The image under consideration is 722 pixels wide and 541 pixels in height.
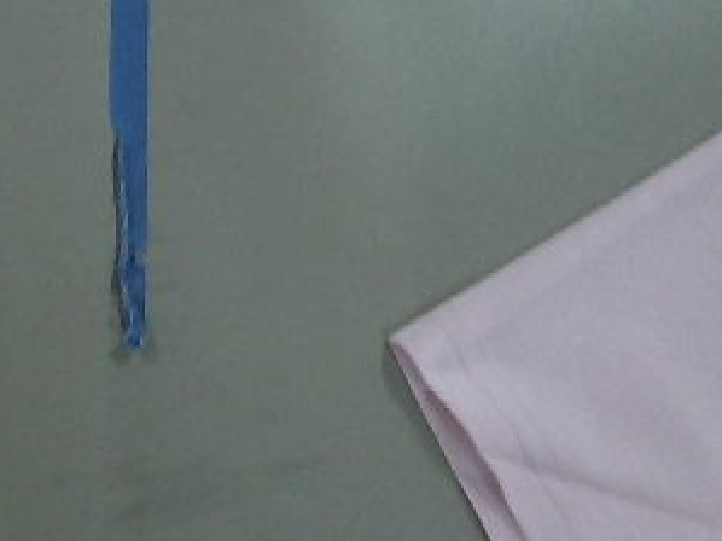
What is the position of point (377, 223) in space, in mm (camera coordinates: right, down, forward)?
(4, -13, 302)

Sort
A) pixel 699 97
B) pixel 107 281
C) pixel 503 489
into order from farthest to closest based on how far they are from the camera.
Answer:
pixel 699 97, pixel 503 489, pixel 107 281

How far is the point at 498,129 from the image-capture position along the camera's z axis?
315mm

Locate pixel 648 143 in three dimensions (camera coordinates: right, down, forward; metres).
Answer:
(0.080, -0.036, 0.327)

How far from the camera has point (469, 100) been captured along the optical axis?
0.313 m

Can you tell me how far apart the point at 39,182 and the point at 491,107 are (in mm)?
125

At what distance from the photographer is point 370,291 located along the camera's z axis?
30.0cm

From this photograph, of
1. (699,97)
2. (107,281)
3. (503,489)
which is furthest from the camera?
(699,97)

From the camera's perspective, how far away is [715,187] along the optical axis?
332 mm

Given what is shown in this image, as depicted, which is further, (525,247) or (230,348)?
(525,247)

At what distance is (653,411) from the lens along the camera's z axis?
0.319 metres

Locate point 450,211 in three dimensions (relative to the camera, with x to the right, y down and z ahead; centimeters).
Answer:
(2.4, -1.6, 30.8)

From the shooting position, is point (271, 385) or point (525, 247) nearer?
point (271, 385)

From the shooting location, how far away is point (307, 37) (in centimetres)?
30.1

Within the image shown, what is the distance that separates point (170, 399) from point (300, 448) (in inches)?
1.41

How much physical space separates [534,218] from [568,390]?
47 mm

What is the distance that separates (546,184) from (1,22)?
0.503 ft

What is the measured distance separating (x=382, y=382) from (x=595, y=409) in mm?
59

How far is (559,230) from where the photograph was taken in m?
0.317

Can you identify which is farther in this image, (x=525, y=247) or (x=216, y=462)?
(x=525, y=247)

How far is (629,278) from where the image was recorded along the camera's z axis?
321 millimetres

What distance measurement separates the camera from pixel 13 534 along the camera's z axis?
267mm
